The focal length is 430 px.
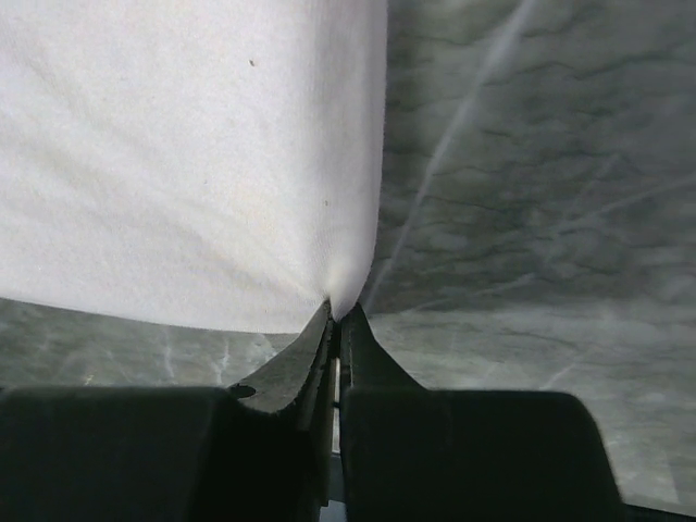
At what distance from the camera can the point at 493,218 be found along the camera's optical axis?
0.110 m

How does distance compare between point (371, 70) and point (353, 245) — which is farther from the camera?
point (353, 245)

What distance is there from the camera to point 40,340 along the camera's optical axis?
24.9 cm

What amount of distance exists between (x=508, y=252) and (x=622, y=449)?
0.457 ft

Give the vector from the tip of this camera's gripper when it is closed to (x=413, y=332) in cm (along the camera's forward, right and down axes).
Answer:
(0.7, 2.6, 0.8)

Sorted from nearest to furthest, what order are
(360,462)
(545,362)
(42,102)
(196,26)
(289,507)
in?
(360,462) < (289,507) < (196,26) < (42,102) < (545,362)

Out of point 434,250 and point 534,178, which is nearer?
point 534,178

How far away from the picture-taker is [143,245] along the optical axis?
0.136 m

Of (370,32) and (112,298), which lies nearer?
(370,32)

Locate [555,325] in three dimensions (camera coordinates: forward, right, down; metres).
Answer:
(0.137, 0.064, 0.022)

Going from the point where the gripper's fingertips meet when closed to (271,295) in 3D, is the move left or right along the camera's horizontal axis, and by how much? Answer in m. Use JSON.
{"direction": "left", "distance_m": 0.023}

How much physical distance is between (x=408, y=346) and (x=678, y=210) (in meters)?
0.097

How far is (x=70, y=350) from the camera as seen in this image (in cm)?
25.1

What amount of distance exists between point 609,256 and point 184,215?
117mm

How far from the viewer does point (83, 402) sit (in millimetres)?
33

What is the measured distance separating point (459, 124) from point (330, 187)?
3.4 centimetres

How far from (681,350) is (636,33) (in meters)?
0.105

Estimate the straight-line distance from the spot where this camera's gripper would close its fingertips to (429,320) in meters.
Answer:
0.031

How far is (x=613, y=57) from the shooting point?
7.7cm

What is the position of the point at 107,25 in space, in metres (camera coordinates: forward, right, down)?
(0.087, -0.051, -0.048)

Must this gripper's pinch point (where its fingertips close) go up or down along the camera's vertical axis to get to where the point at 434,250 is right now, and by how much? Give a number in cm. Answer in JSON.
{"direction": "up", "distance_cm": 2.1}

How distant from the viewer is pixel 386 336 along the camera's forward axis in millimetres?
163

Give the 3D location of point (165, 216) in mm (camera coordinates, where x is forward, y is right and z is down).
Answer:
(125, -56, -12)

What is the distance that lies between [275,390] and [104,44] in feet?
0.265

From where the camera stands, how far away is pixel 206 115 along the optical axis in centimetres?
9.8

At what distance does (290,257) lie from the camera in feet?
0.414

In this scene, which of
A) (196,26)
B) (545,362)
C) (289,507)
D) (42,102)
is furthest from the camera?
(545,362)
